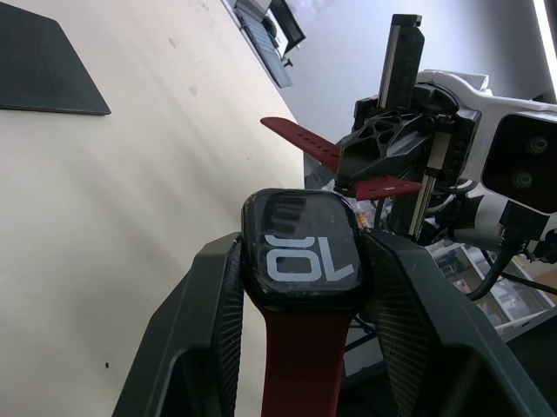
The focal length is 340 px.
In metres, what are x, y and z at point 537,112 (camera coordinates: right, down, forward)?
(0.115, -0.041, 0.146)

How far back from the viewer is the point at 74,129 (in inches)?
6.05

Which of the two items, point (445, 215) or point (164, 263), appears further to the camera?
point (445, 215)

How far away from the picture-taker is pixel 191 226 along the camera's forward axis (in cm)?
18.8

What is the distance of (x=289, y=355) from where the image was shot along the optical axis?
0.297ft

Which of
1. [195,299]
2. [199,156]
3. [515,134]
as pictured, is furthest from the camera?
[199,156]

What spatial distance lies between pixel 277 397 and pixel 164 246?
0.308 feet

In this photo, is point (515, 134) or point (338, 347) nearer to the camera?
point (338, 347)

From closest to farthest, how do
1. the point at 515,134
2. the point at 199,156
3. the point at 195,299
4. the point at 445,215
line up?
the point at 195,299, the point at 515,134, the point at 199,156, the point at 445,215

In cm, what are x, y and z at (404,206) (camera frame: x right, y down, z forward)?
(7.1, -0.1, 18.7)

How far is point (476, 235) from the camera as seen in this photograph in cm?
33.5

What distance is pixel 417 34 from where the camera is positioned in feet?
0.487

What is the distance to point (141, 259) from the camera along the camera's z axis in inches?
5.80

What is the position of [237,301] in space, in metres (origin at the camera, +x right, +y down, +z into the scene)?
(-0.009, 0.022, 0.081)

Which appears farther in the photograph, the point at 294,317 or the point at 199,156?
the point at 199,156

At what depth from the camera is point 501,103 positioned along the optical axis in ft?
0.497

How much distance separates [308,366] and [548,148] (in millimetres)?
130

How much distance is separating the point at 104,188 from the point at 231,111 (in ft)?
0.676

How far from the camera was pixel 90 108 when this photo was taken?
0.168m

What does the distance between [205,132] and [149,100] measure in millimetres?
55

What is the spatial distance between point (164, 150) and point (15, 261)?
110mm

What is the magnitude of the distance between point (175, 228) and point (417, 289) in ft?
0.444

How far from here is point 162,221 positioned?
0.170 meters
